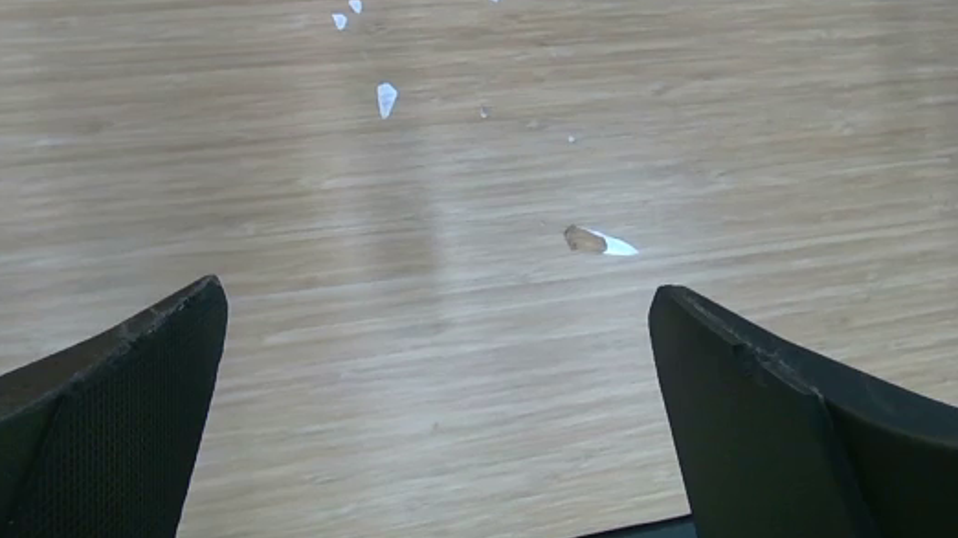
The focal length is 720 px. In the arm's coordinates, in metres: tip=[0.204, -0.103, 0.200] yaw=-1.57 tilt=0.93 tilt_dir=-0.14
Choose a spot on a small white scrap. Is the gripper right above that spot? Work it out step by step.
Small white scrap: pixel (388, 96)
Where the gripper would land: (375, 265)
Offset right in the image ≈ 0.006 m
Offset up in the image ≈ 0.078 m
Image right, in the arm's axes = (cos(yaw), sin(yaw)) = (cos(-1.57), sin(-1.57)) = (0.001, -1.000)
Image up, in the arm's axes = (-sin(yaw), cos(yaw)) = (1.000, 0.001)
Move = offset right · image right + offset up · image up = 0.006 · (0.001, -1.000) + 0.078 · (1.000, 0.001) = (0.078, -0.006) m
New position = tip + move = (0.204, -0.103) + (0.078, -0.006) = (0.282, -0.109) m
Distance to move = √(0.078² + (-0.006)²) = 0.078 m
Lined up (within 0.02 m)? 0.078 ≥ 0.02, so no
